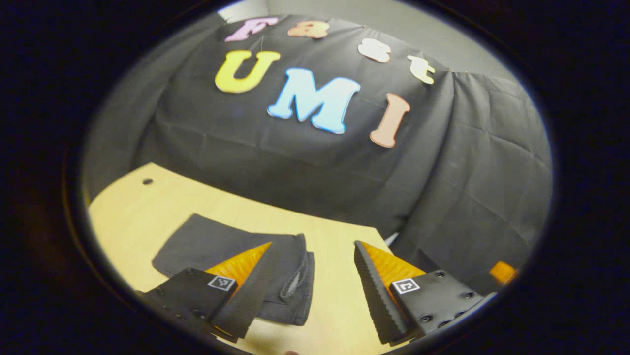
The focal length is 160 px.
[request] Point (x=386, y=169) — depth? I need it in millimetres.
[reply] approx. 812 millimetres
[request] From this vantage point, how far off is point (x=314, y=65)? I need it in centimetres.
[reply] approx. 59.9 centimetres
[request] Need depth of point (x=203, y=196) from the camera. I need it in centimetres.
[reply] approx. 53.3 centimetres
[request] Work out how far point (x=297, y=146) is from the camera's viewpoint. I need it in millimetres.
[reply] approx. 742 millimetres
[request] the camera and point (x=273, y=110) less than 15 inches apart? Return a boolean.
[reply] false
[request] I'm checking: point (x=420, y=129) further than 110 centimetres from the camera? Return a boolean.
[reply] false
